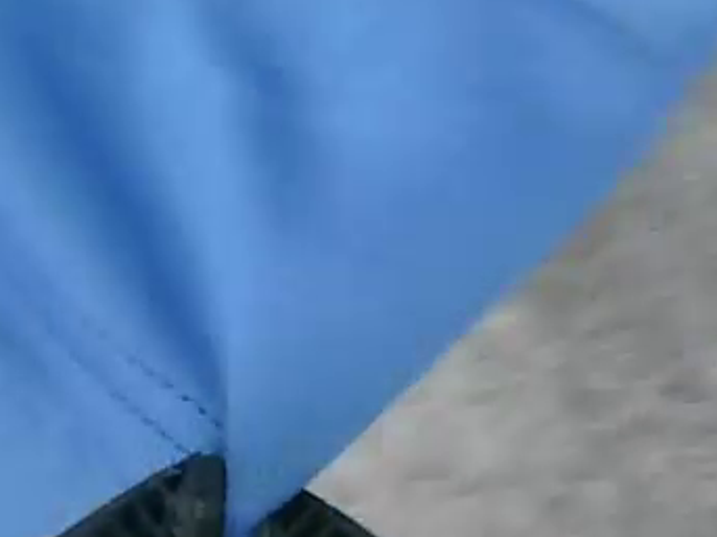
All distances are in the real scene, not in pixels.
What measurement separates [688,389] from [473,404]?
0.055 metres

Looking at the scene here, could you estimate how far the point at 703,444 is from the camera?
9.92 inches

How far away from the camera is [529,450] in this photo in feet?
0.803

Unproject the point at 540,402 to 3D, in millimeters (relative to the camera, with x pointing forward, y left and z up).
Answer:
(241, -45, -34)

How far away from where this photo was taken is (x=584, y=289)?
0.767 feet

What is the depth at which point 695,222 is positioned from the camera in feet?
0.764

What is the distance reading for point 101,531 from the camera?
0.360 ft

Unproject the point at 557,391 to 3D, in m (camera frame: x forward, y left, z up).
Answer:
(0.241, -0.049, -0.031)

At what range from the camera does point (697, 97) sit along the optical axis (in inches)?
8.81

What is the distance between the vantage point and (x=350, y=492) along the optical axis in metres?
0.240

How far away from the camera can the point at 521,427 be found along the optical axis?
242 millimetres

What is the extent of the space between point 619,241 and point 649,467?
0.063 m

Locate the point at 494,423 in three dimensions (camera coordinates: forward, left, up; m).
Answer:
(0.241, -0.034, -0.039)

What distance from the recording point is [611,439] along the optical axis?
0.247 metres

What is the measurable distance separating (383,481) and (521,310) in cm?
5.6
